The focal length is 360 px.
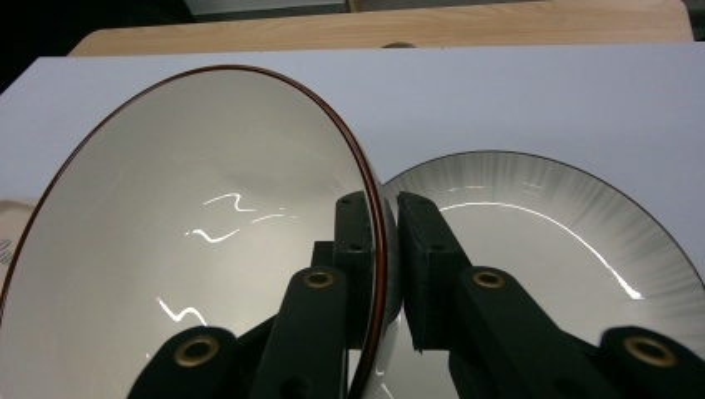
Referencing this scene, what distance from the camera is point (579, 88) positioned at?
26.1 cm

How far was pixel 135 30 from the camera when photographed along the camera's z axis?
21.27 inches

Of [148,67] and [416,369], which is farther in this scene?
[148,67]

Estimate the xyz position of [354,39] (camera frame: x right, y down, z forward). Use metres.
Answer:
(0.004, -0.173, 0.384)

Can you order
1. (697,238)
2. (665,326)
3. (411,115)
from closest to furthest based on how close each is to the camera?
(665,326) → (697,238) → (411,115)

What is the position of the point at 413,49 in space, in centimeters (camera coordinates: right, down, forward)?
(5.7, -13.9, 33.1)

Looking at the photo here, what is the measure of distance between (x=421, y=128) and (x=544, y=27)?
0.163 m

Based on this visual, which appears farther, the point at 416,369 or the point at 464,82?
the point at 464,82

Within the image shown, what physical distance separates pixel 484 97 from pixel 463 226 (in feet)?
0.388

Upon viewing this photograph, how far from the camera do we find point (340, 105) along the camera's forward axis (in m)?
0.315

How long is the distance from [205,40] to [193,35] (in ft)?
0.099

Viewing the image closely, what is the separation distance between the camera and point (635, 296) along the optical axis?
7.02 inches

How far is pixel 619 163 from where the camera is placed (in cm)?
22.4

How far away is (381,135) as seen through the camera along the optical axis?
0.934 ft

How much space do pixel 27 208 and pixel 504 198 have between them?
1.359 feet

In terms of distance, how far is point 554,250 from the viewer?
0.661ft

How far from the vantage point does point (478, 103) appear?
27.7 cm
